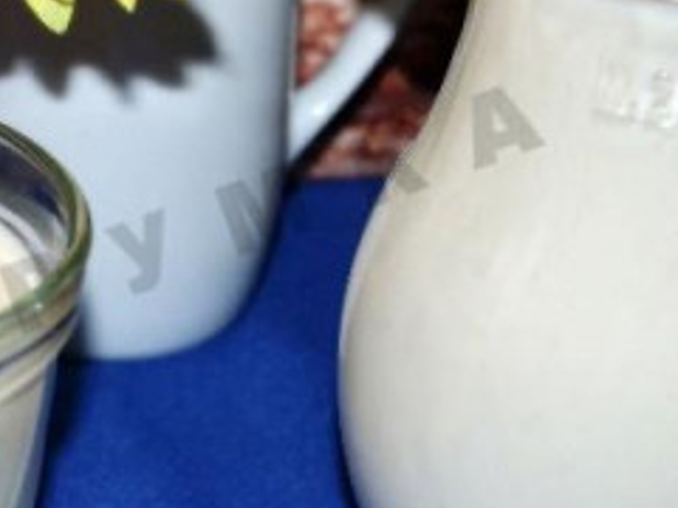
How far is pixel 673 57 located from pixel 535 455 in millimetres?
108

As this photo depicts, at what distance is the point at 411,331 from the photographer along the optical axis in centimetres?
63

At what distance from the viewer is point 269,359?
2.75 feet

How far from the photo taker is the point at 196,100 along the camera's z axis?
2.52 ft

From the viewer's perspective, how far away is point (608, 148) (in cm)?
60

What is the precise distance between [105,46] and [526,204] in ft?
0.65

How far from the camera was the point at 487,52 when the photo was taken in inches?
24.6

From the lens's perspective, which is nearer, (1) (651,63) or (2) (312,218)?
(1) (651,63)

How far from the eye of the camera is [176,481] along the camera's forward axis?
77 centimetres

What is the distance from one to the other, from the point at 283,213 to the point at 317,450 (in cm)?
17

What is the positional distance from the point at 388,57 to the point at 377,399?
33cm

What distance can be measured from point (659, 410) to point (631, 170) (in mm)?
61

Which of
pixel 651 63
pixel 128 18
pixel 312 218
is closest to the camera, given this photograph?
pixel 651 63

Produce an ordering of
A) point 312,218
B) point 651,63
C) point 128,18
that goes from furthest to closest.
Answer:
point 312,218 > point 128,18 > point 651,63

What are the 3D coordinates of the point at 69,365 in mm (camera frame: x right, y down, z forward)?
(-95, 39, 827)

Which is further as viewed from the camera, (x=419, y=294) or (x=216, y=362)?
(x=216, y=362)

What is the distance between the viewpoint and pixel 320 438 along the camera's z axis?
2.61ft

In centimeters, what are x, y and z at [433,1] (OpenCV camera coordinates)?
(4, -10, 94)

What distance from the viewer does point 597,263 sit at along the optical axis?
60 centimetres

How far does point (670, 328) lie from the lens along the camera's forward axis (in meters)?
0.60

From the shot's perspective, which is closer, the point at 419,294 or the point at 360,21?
the point at 419,294

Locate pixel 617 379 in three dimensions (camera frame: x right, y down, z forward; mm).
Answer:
(70, 31, 598)

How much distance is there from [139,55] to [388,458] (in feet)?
0.59
